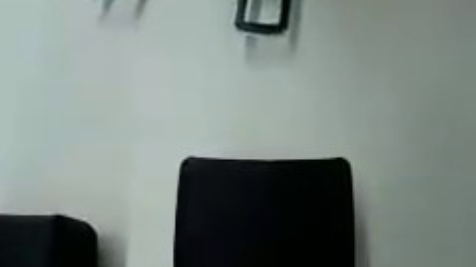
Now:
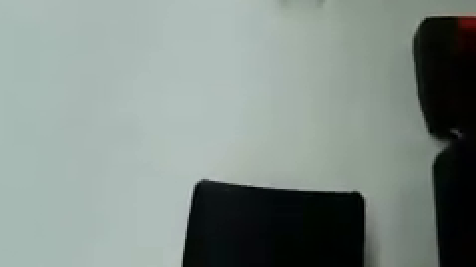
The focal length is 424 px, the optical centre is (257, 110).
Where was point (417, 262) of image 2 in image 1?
out of view
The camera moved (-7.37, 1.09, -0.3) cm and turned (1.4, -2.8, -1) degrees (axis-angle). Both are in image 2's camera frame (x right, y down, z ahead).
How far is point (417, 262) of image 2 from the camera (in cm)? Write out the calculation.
Same point in image 1: out of view, so can't triangulate
Depth ≈ 13.3 cm
